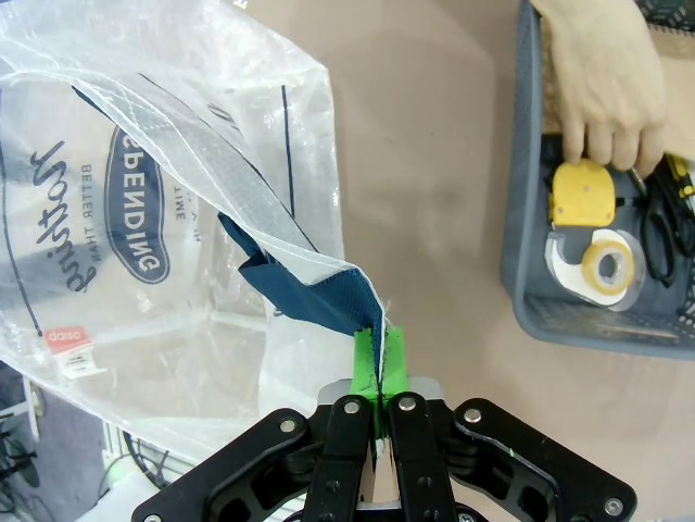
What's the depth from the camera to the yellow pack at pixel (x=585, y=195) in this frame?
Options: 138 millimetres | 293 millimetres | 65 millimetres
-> 293 millimetres
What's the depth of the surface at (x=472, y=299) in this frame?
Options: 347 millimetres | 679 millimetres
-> 347 millimetres
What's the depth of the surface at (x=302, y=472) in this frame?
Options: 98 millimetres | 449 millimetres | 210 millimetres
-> 98 millimetres
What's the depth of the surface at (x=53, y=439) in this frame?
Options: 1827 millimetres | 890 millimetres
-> 1827 millimetres
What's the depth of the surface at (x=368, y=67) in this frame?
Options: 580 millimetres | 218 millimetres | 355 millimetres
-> 355 millimetres
